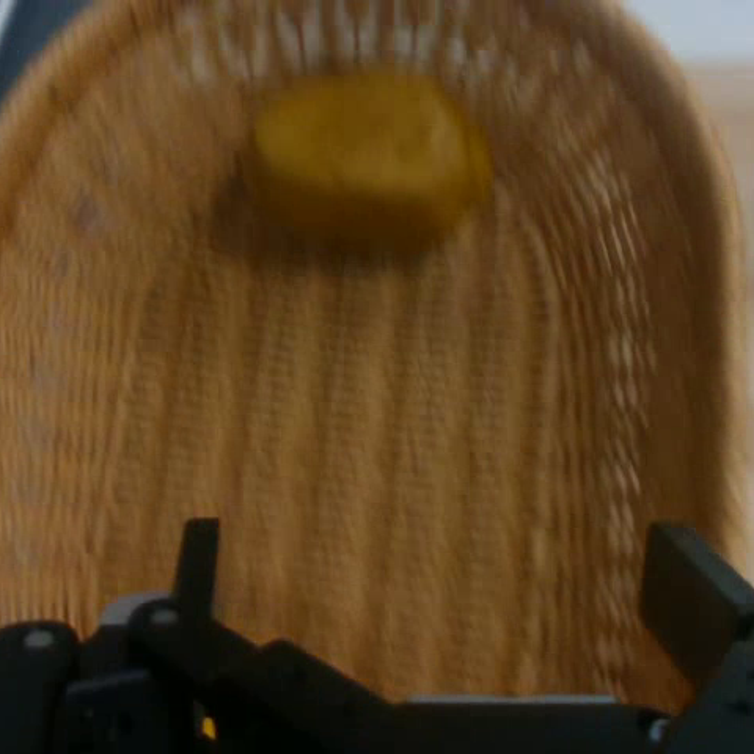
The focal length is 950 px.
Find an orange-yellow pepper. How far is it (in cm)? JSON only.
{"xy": [366, 153], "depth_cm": 34.4}
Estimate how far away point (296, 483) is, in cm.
37.0
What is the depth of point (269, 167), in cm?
35.5
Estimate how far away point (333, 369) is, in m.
0.379
